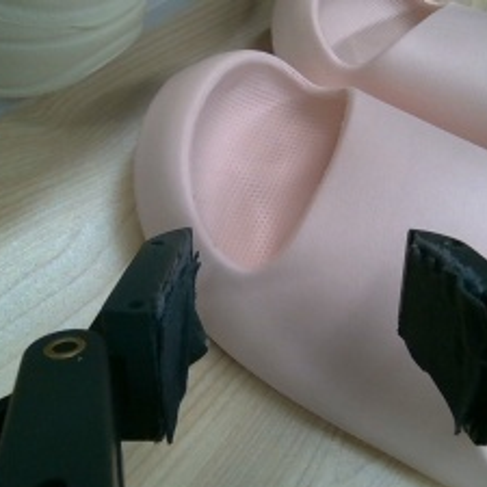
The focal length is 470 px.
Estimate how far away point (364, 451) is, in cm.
17.9
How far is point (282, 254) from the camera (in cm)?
13.9
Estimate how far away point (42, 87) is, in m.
0.15
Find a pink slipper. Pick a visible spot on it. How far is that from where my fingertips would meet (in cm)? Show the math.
Where the fingertips would meet: at (295, 286), depth ≈ 11.2 cm
Pink slipper: at (286, 165), depth ≈ 17.8 cm
Ahead = object depth - fingertip depth = 17.8 - 11.2 = 6.6 cm
Right of the fingertips ≈ 0.3 cm
Down from the fingertips ≈ -4.2 cm
Total distance = √(ahead² + right² + down²) = √(6.6² + 0.3² + (-4.2)²) = 7.8 cm
